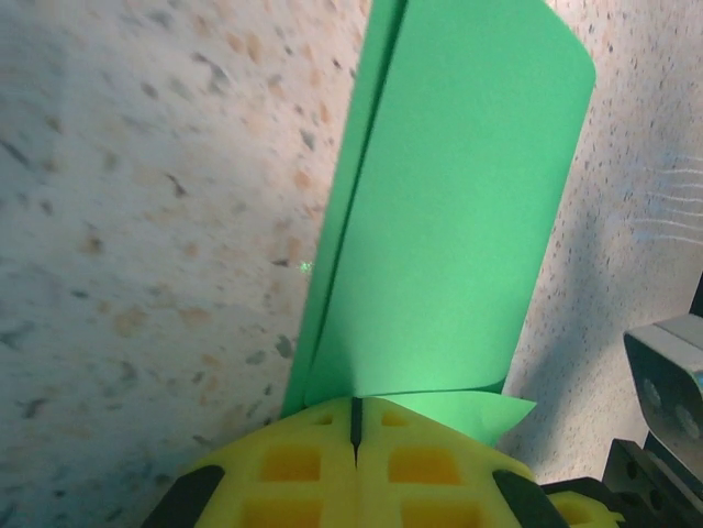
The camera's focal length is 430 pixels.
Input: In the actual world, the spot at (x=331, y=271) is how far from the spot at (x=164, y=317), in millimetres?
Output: 31mm
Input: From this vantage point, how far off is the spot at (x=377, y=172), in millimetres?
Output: 82mm
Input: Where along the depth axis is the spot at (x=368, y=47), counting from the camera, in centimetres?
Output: 7cm
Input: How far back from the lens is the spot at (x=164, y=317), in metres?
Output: 0.06m
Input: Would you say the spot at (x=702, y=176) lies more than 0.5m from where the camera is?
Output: no
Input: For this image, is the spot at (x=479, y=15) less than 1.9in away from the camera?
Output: no
